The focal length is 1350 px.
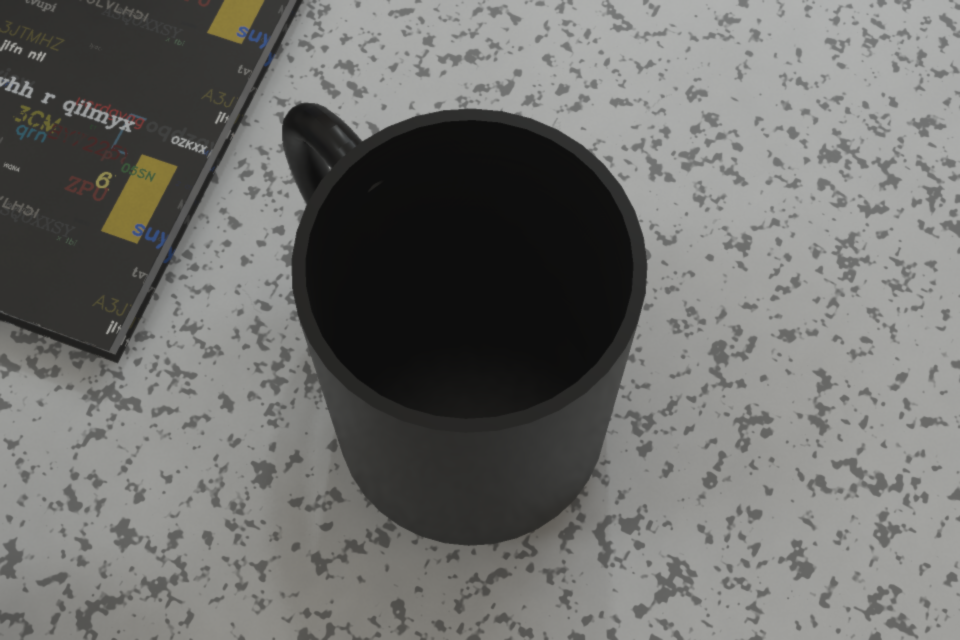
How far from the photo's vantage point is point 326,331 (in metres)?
0.331

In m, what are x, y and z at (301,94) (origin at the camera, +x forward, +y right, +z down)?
(0.426, -0.056, -0.071)

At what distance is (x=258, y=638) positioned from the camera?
362 millimetres

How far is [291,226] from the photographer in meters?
0.408

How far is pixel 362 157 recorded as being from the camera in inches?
11.86

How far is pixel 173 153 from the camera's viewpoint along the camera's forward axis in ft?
1.330

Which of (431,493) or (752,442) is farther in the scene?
(752,442)

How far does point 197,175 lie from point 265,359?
6.0 centimetres

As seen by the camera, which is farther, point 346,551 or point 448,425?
point 346,551

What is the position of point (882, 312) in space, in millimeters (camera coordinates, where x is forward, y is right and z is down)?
(398, 118, -2)

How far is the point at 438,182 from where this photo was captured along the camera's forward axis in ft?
1.083

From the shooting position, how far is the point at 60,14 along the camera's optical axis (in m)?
0.424

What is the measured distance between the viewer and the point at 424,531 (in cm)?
36.5

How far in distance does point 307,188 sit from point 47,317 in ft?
0.286

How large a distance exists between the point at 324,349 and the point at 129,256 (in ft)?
0.430

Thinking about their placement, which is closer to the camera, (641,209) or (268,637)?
(268,637)

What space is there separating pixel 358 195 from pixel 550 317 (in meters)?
0.095
